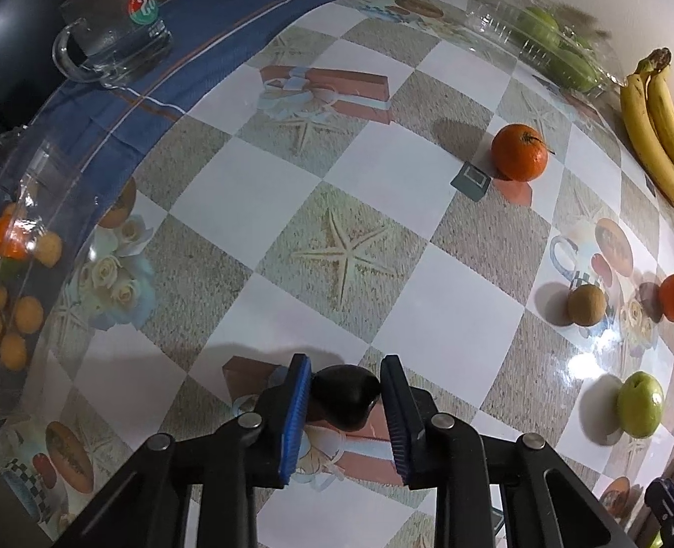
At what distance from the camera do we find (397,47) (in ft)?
0.629

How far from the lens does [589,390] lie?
133mm

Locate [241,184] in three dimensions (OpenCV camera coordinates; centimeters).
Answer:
(-5.3, -5.0, 16.0)

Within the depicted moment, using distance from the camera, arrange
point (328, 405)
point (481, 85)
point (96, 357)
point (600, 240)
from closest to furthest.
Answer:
1. point (328, 405)
2. point (96, 357)
3. point (600, 240)
4. point (481, 85)

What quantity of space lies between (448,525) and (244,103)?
0.227 m

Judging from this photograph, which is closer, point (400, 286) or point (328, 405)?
point (328, 405)

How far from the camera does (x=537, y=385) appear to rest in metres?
0.135

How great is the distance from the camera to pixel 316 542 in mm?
111

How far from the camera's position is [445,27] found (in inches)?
8.27

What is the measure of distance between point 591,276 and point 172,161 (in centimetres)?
28.3

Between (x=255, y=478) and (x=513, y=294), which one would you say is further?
(x=513, y=294)

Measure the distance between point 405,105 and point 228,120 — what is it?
0.116m

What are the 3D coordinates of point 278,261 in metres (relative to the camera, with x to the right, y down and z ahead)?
(-0.029, -0.006, 0.149)

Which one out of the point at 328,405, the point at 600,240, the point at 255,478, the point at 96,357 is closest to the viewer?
the point at 255,478

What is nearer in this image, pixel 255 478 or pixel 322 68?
pixel 255 478

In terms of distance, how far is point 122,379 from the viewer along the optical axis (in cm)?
13.0

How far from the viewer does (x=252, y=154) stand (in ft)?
0.542

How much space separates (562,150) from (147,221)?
0.966 feet

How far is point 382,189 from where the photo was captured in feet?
0.528

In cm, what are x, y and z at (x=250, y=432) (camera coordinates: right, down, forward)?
(-2.2, 4.1, 6.9)

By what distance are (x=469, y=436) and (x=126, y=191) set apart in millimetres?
217

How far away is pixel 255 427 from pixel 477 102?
23.3cm

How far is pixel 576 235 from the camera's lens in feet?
0.521
